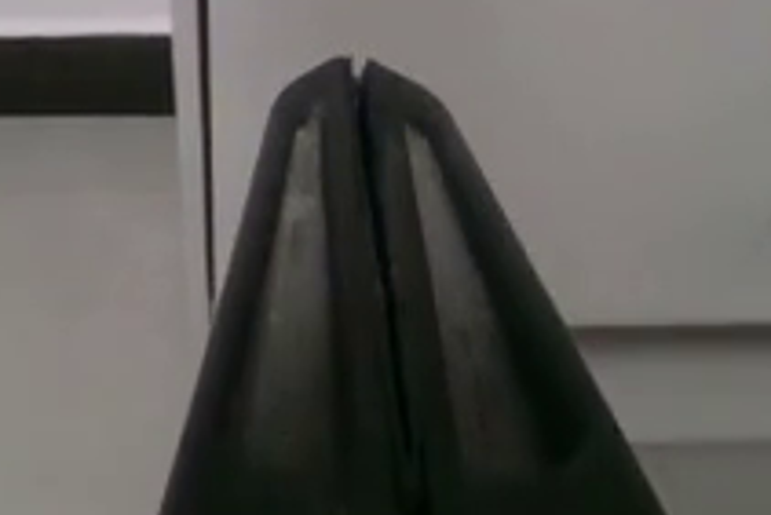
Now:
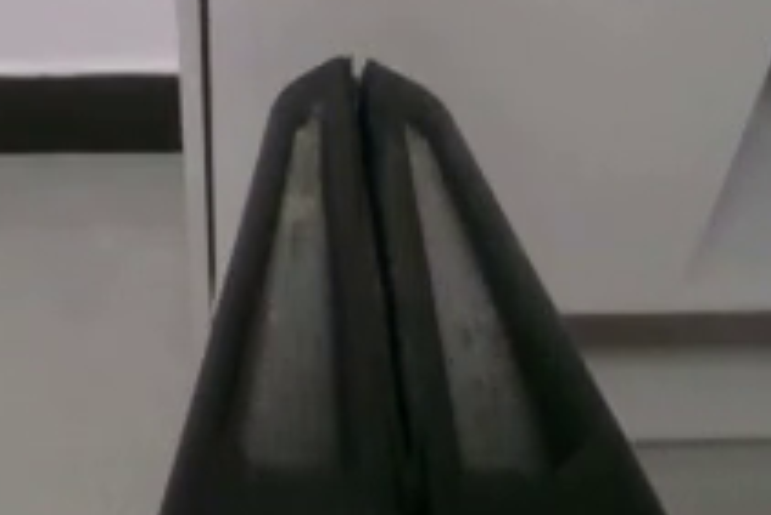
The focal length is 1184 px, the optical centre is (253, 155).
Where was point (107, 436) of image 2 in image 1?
[100, 433]
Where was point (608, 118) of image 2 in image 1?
[661, 132]
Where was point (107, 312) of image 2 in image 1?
[100, 295]
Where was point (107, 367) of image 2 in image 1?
[100, 356]
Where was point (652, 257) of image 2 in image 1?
[697, 270]
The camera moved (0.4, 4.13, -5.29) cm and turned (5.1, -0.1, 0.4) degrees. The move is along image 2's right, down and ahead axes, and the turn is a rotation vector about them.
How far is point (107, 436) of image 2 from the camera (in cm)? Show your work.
Match in image 1: (100, 433)
Lens distortion: small
Without the rotation = (100, 433) rotated by (-5.1, 0.1, -0.4) degrees = (101, 548)
Shift in y = 548 − 436 = 112 px
Pixels from centre = 548 − 155 = 393 px
Depth = (focal length × move down − pixels from centre × move ahead) / shift = (1184 × 4.13 − 393 × (-5.29)) / 112 = (4889.92 − (-2078.97)) / 112 = 6968.89 / 112 = 62.2 cm
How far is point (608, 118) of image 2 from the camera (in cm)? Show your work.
Match in image 1: (661, 132)
Lens distortion: small
Without the rotation = (661, 132) rotated by (-5.1, 0.1, -0.4) degrees = (664, 235)
Shift in y = 235 − 118 = 117 px
Pixels from centre = 235 − 155 = 80 px
Depth = (focal length × move down − pixels from centre × move ahead) / shift = (1184 × 4.13 − 80 × (-5.29)) / 117 = (4889.92 − (-423.2)) / 117 = 5313.12 / 117 = 45.4 cm
